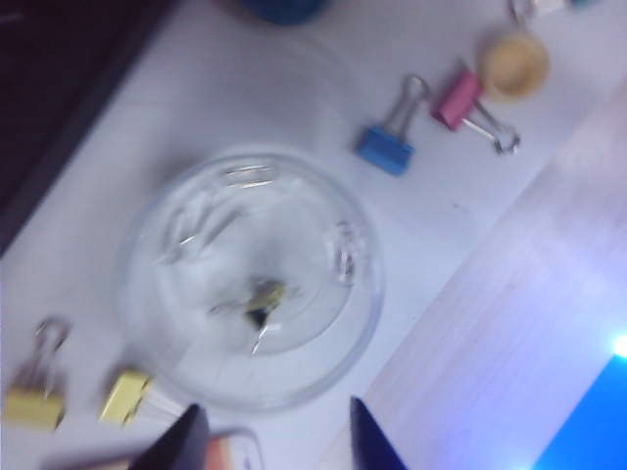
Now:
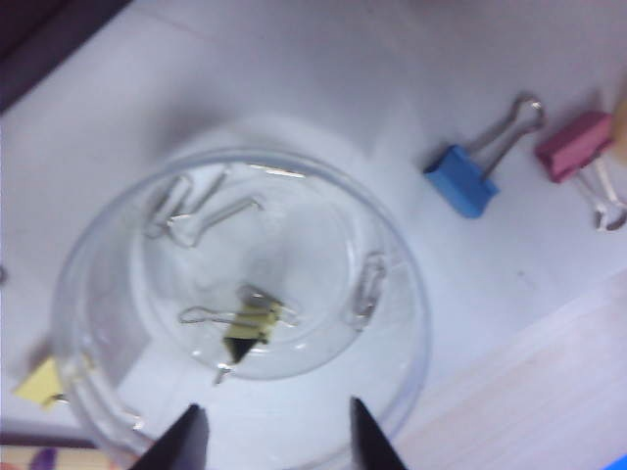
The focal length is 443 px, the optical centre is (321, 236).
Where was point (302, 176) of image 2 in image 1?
[269, 182]
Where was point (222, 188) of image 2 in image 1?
[214, 209]
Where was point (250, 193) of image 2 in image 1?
[234, 207]
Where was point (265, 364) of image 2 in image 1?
[286, 337]
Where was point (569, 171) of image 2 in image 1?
[460, 120]
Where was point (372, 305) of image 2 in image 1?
[352, 263]
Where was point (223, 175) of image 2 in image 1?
[212, 199]
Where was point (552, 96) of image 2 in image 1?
[428, 72]
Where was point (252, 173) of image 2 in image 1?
[232, 191]
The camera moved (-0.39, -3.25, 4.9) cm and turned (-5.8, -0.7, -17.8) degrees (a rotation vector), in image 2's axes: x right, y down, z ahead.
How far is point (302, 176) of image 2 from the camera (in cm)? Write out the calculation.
In image 1: (269, 182)
Lens distortion: small
With the camera's turn undone = (269, 182) rotated by (5.8, 0.7, 17.8) degrees = (300, 124)
Shift in y = 124 - 176 = -52 px
Pixels from centre = 124 - 236 = -112 px
Depth = (focal length * move down - pixels from centre * move ahead) / shift = (443 * (-3.25) - (-112) * 4.9) / (-52) = (-1439.75 - (-548.8)) / (-52) = -890.95 / (-52) = 17.1 cm
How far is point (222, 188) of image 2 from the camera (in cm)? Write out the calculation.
In image 1: (214, 209)
Lens distortion: small
With the camera's turn undone = (214, 209) rotated by (5.8, 0.7, 17.8) degrees = (239, 133)
Shift in y = 133 - 188 = -55 px
Pixels from centre = 133 - 236 = -103 px
Depth = (focal length * move down - pixels from centre * move ahead) / shift = (443 * (-3.25) - (-103) * 4.9) / (-55) = (-1439.75 - (-504.7)) / (-55) = -935.05 / (-55) = 17.0 cm
